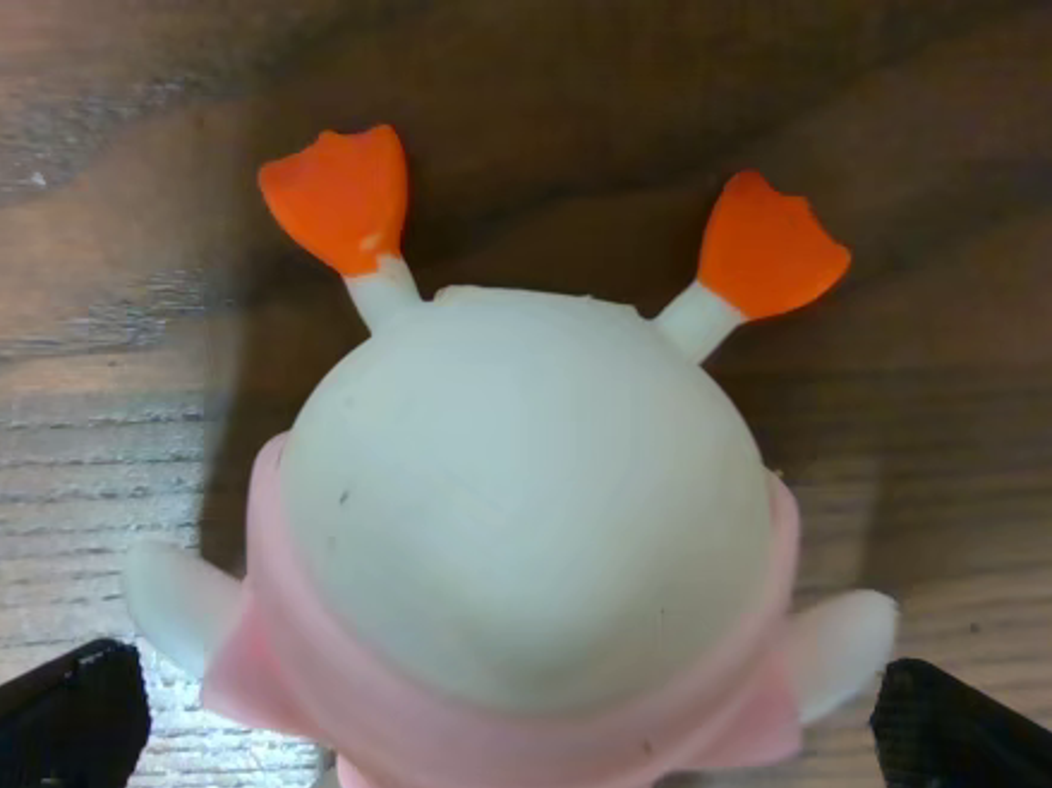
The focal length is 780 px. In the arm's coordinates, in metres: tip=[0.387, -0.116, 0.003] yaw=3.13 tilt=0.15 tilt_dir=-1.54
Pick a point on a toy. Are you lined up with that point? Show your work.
Toy: at (502, 621)
Where the gripper would land: (501, 713)
Offset right in the image ≈ 0.000 m
Offset up in the image ≈ 0.025 m
Image right, in the arm's axes = (cos(yaw), sin(yaw)) = (cos(3.13), sin(3.13)) = (-1.000, 0.012)
Image up, in the arm's axes = (-sin(yaw), cos(yaw)) = (-0.012, -1.000)
Move = offset right * image right + offset up * image up = 0.000 * (-1.000, 0.012) + 0.025 * (-0.012, -1.000) = (0.000, -0.025) m
New position = tip + move = (0.387, -0.116) + (0.000, -0.025) = (0.387, -0.141) m
Distance to move = sqrt(0.000^2 + (-0.025)^2) = 0.025 m
Lined up (within 0.02 m)? 0.025 >= 0.02, so no
